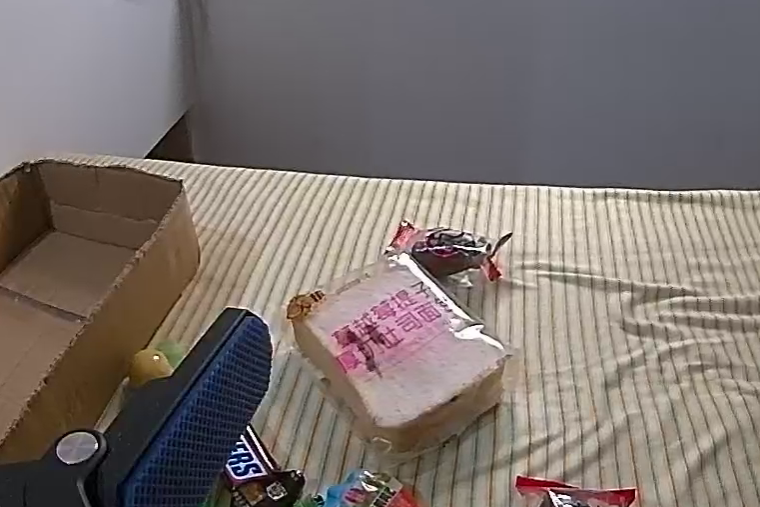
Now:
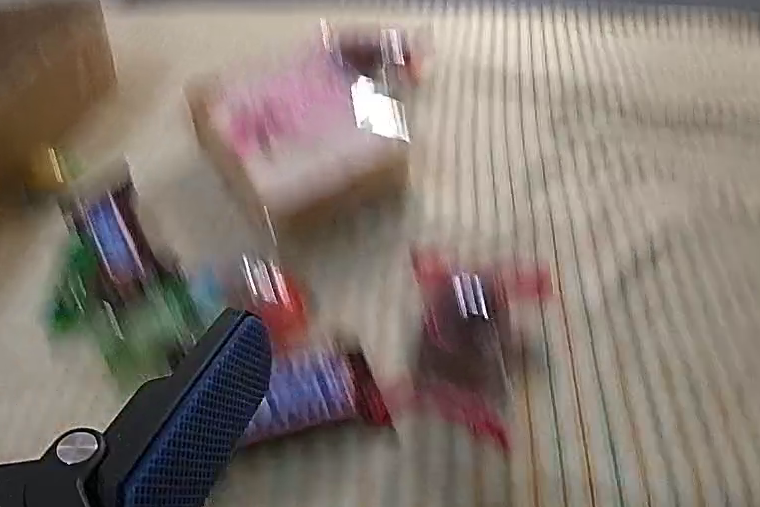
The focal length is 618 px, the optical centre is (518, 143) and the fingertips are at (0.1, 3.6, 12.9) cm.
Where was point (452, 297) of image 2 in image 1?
out of view
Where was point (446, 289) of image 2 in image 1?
[545, 502]
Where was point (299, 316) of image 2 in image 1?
out of view
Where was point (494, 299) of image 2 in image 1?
out of view
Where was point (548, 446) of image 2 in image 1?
out of view
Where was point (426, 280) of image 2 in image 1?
[527, 494]
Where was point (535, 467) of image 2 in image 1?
out of view
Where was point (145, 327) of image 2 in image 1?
out of view
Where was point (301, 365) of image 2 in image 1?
out of view
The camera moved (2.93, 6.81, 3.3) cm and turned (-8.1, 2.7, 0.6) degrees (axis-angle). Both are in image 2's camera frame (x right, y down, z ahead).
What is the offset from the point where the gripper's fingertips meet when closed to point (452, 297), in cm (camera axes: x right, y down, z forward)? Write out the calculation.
Same point in image 1: out of view, so can't triangulate
Estimated depth ≈ 20.7 cm
Right of the camera ≈ -2.3 cm
Down from the camera ≈ 5.3 cm
Offset = (right, down, depth) − fingertips = (-2.3, 5.3, 20.7) − (0.1, 3.6, 12.9) = (-2.4, 1.7, 7.8) cm
Is that point where the fingertips would close? no
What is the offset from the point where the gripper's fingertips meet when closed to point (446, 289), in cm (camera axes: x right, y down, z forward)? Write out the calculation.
Same point in image 1: (545, 502)
Lens distortion: too large to triangulate
Estimated depth ≈ 21.3 cm
Right of the camera ≈ -2.5 cm
Down from the camera ≈ 5.2 cm
Offset = (right, down, depth) − fingertips = (-2.5, 5.2, 21.3) − (0.1, 3.6, 12.9) = (-2.6, 1.6, 8.4) cm
Is that point where the fingertips would close? no
